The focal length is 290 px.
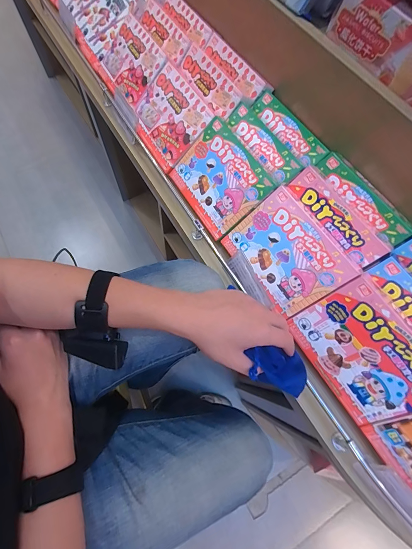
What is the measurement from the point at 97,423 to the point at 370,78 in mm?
572

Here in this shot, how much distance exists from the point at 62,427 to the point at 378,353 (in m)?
0.378

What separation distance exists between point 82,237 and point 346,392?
1.125 m

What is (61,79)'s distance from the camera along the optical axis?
151.3cm

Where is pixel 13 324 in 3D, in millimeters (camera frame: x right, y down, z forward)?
(-221, 55, 315)

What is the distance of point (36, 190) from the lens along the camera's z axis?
1286 mm

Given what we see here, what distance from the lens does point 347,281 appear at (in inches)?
14.93

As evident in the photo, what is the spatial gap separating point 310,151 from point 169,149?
22.8cm

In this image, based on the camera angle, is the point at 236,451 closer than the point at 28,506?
No

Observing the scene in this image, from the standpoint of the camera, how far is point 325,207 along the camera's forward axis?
0.404m

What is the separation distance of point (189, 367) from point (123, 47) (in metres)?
0.931

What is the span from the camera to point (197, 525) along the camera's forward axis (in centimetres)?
42.8

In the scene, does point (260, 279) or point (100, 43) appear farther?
point (100, 43)

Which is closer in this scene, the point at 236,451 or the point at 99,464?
the point at 99,464

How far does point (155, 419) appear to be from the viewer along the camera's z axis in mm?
479

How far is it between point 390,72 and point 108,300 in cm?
41.3

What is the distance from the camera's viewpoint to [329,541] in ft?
3.065

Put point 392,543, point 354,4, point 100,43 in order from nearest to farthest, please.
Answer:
point 354,4 < point 100,43 < point 392,543

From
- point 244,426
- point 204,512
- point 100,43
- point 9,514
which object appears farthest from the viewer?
point 100,43

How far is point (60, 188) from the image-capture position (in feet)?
4.201

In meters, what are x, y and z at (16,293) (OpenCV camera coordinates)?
(-0.202, 0.018, 0.291)

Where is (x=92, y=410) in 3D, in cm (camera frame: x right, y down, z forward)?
(-16.1, 18.7, 40.9)

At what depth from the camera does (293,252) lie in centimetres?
40.6
